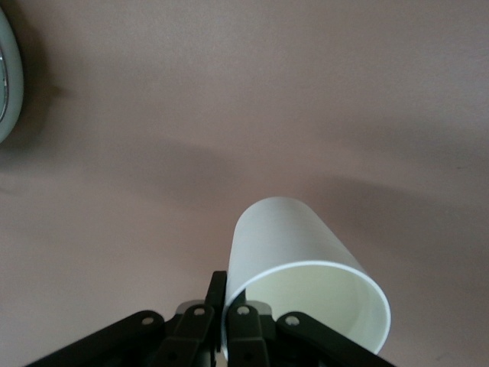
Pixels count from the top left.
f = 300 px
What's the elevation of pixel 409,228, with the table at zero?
Around 0mm
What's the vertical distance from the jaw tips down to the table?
Around 199mm
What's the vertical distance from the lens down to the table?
Around 327mm
